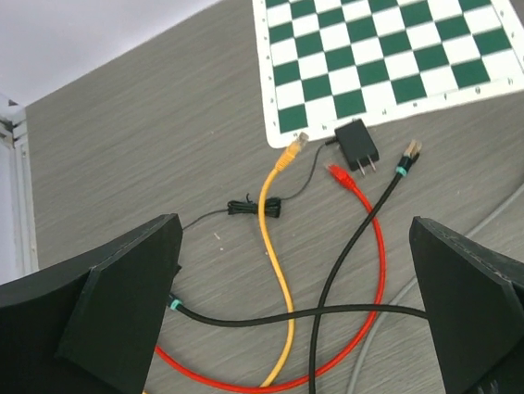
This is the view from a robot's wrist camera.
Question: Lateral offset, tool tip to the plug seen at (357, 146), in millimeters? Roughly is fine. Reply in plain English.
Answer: 66 millimeters to the right to line up with the plug seen at (357, 146).

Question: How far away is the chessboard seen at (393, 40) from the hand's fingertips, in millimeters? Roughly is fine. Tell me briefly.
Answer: I'd put it at 438 millimeters.

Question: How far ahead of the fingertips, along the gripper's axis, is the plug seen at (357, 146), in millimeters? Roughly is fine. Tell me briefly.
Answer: The plug seen at (357, 146): 230 millimeters.

